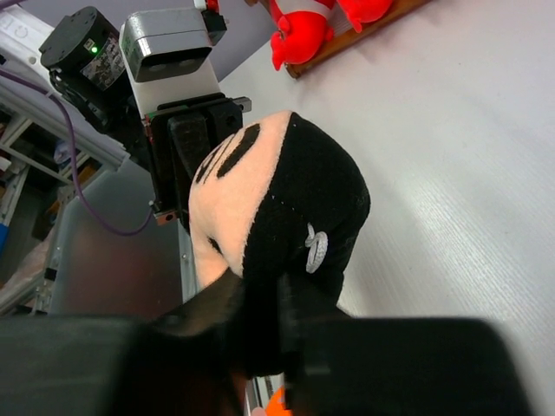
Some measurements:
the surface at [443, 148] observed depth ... 40 centimetres.
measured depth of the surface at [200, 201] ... 14 centimetres.
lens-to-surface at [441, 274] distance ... 34 centimetres.
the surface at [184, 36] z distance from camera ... 19 centimetres.
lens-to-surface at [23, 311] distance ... 85 centimetres.
